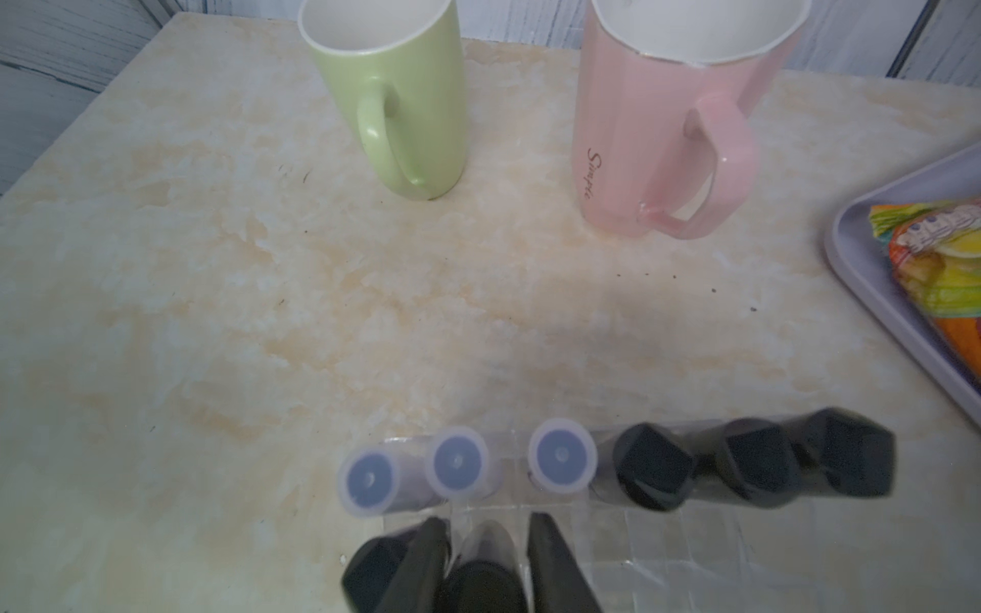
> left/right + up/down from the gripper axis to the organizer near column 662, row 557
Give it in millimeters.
right by 82 mm; down by 74 mm
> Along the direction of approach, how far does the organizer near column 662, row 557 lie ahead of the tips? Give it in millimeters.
37 mm
